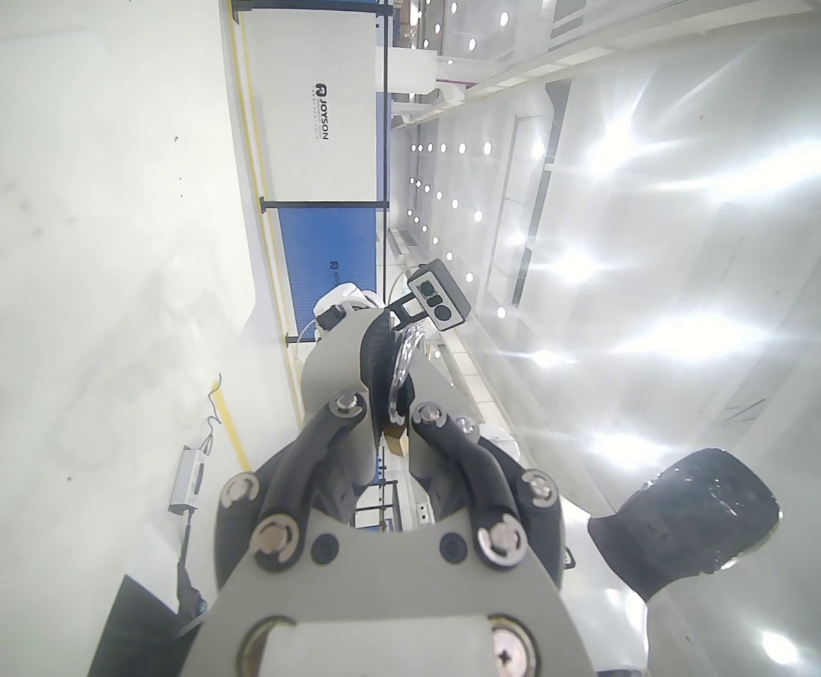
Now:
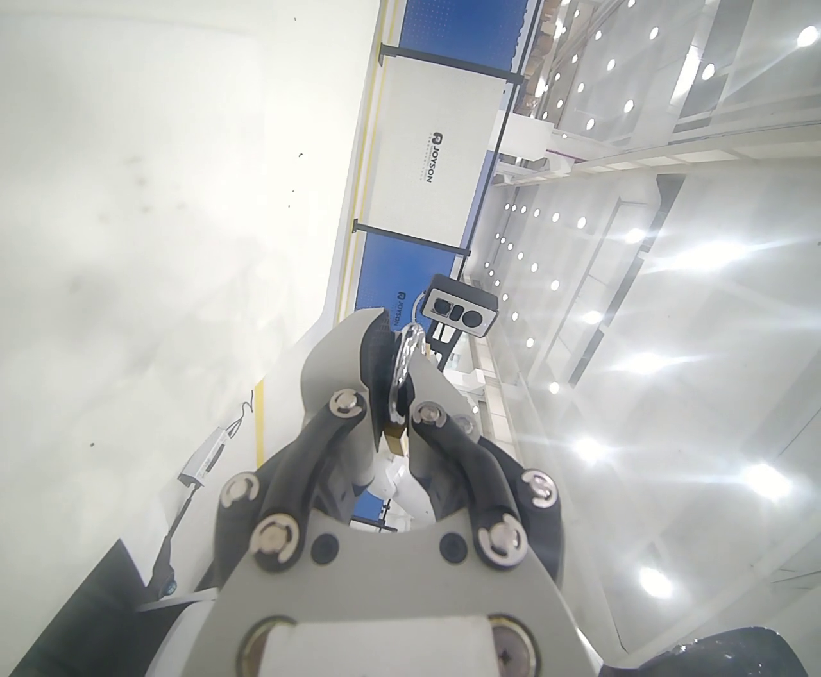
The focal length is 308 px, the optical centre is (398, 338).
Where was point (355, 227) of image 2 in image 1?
[263, 205]
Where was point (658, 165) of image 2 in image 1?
[544, 74]
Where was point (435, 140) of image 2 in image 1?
[319, 92]
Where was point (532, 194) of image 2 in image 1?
[434, 130]
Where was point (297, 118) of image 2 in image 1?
[161, 101]
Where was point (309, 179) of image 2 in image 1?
[194, 162]
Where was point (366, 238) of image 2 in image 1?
[279, 215]
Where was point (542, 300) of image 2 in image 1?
[470, 234]
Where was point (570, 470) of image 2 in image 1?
[532, 380]
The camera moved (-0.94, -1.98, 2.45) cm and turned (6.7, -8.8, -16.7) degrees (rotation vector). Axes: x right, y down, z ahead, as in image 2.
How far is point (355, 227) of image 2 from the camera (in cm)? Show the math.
Same point in image 1: (263, 205)
Lens distortion: small
With the camera's turn undone = (263, 205) rotated by (-6.7, 8.8, 16.7) degrees = (355, 227)
Disparity in x = 355 - 355 = 0 px, too small to triangulate
Depth ≈ 305.6 cm
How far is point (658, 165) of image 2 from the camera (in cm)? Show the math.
Same point in image 1: (544, 74)
Lens distortion: too large to triangulate
Depth ≈ 403.1 cm
